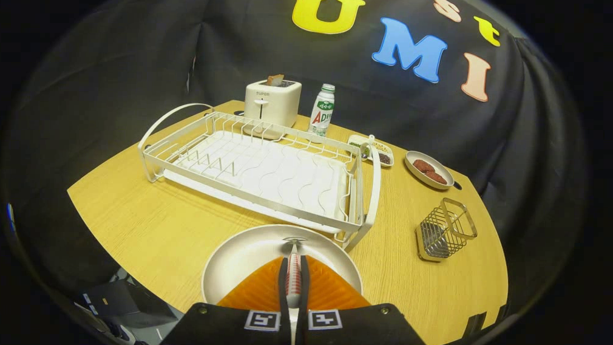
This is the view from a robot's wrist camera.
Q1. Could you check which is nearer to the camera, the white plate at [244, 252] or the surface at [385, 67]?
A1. white plate at [244, 252]

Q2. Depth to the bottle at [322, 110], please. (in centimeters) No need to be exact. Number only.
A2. 52

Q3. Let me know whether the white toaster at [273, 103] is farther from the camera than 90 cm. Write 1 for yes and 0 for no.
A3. 0

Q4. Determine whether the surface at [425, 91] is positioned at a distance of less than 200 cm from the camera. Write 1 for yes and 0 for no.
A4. 1

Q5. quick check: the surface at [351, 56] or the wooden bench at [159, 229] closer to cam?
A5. wooden bench at [159, 229]

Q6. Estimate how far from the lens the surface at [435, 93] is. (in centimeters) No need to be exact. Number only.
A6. 72

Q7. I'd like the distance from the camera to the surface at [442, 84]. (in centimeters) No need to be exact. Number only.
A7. 68

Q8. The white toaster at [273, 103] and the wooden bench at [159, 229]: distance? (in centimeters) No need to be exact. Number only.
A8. 41

